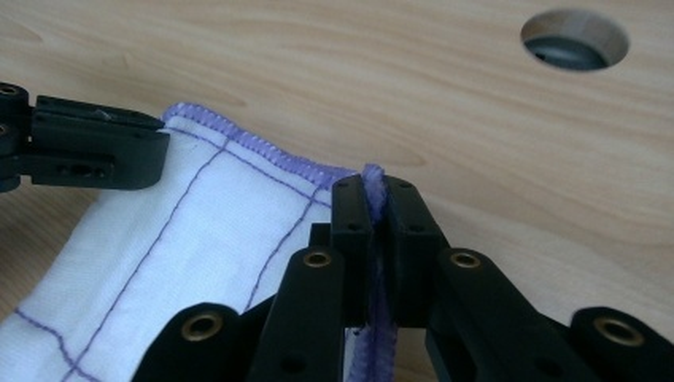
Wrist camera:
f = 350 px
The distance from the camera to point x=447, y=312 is 7 centimetres.
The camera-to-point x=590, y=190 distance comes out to 14 centimetres.
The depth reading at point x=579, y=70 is 17 centimetres.
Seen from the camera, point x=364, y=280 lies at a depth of 8 centimetres.
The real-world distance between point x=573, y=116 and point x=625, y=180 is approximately 4 centimetres.
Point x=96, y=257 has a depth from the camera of 14 centimetres.
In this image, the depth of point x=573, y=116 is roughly 16 centimetres.
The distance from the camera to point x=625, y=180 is 14 centimetres.
